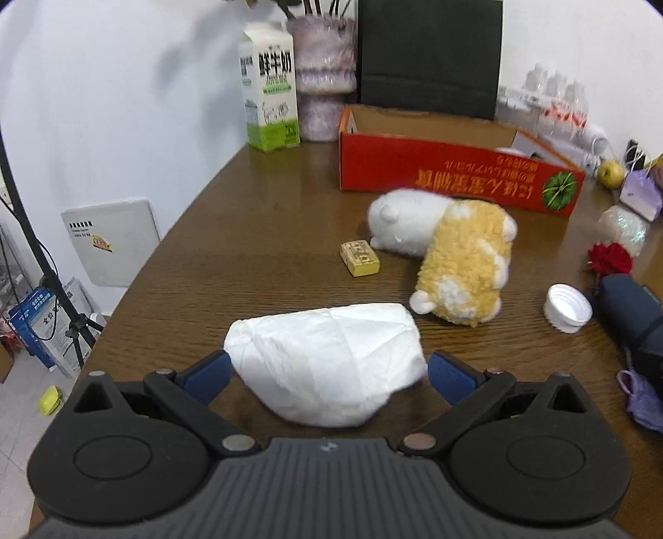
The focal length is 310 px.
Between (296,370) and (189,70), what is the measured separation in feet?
2.28

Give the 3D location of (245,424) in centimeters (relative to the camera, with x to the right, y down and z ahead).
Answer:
(-4.4, 7.7, 14.4)

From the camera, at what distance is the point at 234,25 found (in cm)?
46.3

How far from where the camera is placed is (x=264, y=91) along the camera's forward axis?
1.388 feet

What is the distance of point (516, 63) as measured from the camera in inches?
18.43

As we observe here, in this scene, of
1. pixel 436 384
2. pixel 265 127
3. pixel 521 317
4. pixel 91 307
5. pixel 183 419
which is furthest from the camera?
pixel 91 307

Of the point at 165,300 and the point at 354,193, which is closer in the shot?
the point at 165,300

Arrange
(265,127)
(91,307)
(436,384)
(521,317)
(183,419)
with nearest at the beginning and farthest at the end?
1. (183,419)
2. (436,384)
3. (521,317)
4. (265,127)
5. (91,307)

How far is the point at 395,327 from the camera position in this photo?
0.18 metres

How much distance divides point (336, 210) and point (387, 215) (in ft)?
0.34

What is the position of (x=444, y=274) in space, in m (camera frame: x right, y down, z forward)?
(0.068, -0.001, 0.174)

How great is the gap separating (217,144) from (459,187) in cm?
56.0

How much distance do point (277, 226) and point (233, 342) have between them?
0.493 ft

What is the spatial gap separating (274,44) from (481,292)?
46.9 cm

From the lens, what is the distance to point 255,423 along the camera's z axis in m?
0.14

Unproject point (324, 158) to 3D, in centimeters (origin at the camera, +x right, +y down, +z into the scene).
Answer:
(-0.9, -18.1, 44.9)

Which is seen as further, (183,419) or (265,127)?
(265,127)

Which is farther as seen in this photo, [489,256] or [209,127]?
[209,127]

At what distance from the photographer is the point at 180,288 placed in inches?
8.91

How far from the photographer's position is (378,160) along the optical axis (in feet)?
1.05

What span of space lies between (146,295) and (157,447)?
204 millimetres

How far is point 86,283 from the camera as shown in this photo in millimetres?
951

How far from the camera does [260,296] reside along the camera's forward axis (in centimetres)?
21.9
